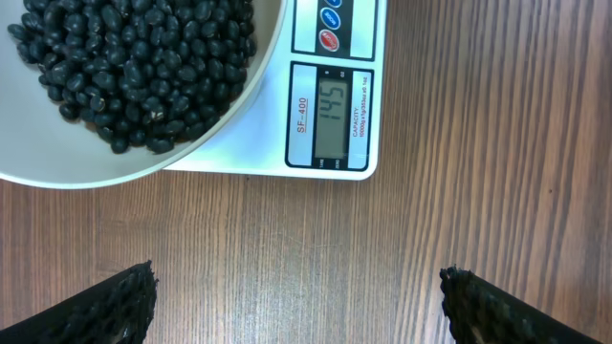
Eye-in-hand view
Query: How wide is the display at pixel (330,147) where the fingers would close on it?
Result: about 19 mm
